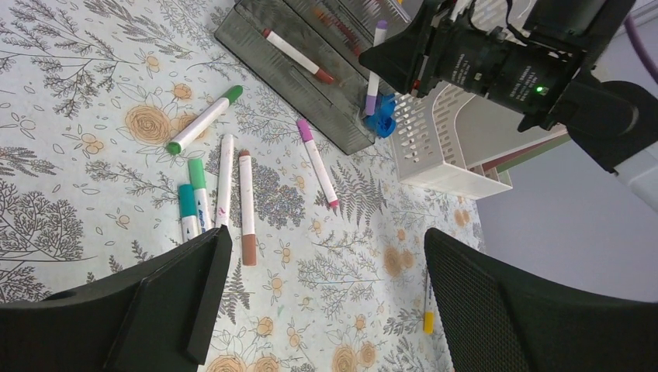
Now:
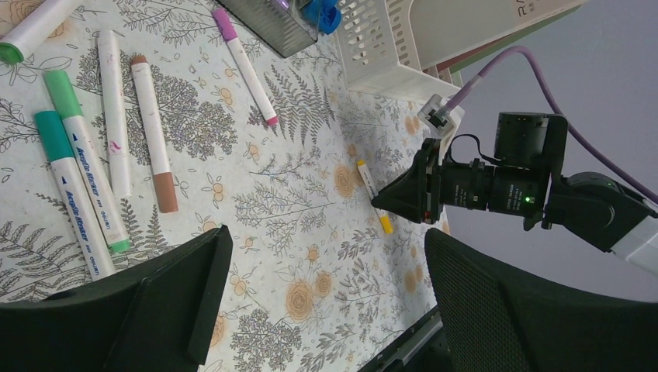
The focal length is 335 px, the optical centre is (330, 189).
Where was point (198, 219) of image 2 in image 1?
[268, 275]
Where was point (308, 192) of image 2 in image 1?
[359, 266]
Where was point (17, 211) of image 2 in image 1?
[157, 248]
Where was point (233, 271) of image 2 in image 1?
[290, 324]
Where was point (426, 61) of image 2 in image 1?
[471, 161]
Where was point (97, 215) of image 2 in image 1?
hidden
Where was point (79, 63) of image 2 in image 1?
[208, 154]
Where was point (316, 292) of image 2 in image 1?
[361, 361]
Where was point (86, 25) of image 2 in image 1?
[216, 131]
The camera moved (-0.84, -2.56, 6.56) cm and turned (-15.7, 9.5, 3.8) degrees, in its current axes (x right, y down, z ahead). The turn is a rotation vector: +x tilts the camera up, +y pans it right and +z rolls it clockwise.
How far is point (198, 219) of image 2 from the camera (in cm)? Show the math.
In image 1: (268, 275)
Lens distortion: small
Corrected for the turn = (268, 275) rotated by (15.7, -9.5, -3.8) degrees = (214, 189)
Shift in y = 189 - 219 = -30 px
Pixels from centre = 189 - 189 = 0 px
Depth = (focal length × move down - pixels from centre × move ahead) / shift = (335 × (-2.56) - 0 × 6.56) / (-30) = (-857.6 - 0) / (-30) = -857.6 / (-30) = 28.6 cm
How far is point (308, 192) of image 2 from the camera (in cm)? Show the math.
In image 1: (359, 266)
Lens distortion: small
Corrected for the turn = (359, 266) rotated by (15.7, -9.5, -3.8) degrees = (305, 173)
Shift in y = 173 - 192 = -19 px
Pixels from centre = 173 - 189 = -16 px
Depth = (focal length × move down - pixels from centre × move ahead) / shift = (335 × (-2.56) - (-16) × 6.56) / (-19) = (-857.6 - (-104.96)) / (-19) = -752.64 / (-19) = 39.6 cm
